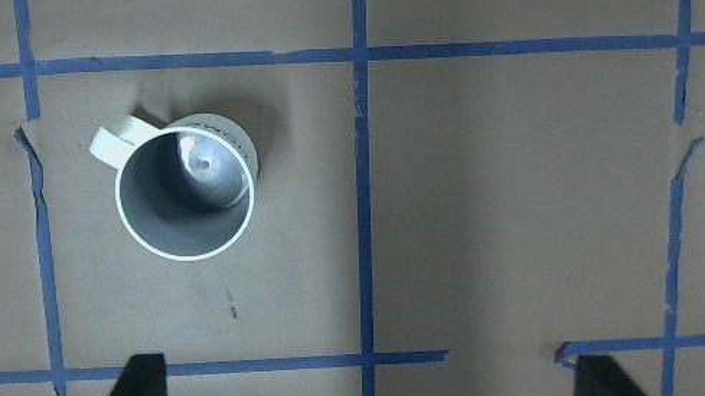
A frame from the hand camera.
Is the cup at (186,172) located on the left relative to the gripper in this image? Yes
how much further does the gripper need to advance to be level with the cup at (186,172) 33.9 centimeters
